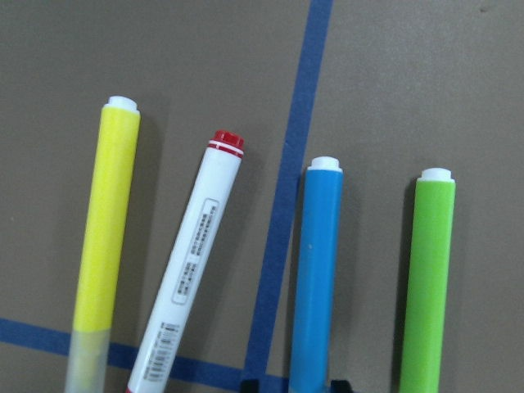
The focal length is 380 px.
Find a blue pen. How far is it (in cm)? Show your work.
Location: (322, 188)
Endpoints: (298, 273), (333, 276)
Size in pixels = sqrt((333 - 298)^2 + (276 - 273)^2) = 35 px
True size ≈ 1.4 cm
Distance from the camera = focal length * true size / size in pixels = 380 * 1.4 / 35 = 15.2 cm
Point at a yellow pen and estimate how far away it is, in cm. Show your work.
Location: (120, 116)
Endpoints: (83, 243), (121, 248)
Size in pixels = sqrt((121 - 83)^2 + (248 - 243)^2) = 38 px
True size ≈ 1.5 cm
Distance from the camera = focal length * true size / size in pixels = 380 * 1.5 / 38 = 15.0 cm
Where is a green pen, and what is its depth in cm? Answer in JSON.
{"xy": [435, 186], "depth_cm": 15.7}
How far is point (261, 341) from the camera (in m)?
0.166
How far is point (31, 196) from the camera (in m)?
0.169
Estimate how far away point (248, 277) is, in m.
0.167
